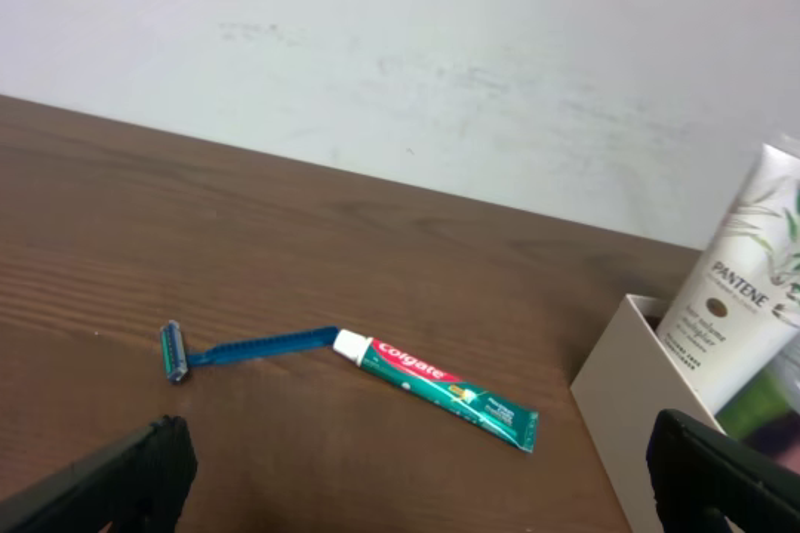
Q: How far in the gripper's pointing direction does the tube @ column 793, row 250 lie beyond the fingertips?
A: I'd say 0.144 m.
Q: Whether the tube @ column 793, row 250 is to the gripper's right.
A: yes
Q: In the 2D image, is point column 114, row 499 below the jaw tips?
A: Yes.
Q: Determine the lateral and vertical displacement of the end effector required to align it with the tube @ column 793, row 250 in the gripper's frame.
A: It's 0.189 m right and 0.023 m down.
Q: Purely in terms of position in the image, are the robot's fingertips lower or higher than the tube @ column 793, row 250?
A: The robot's fingertips are lower in the image.
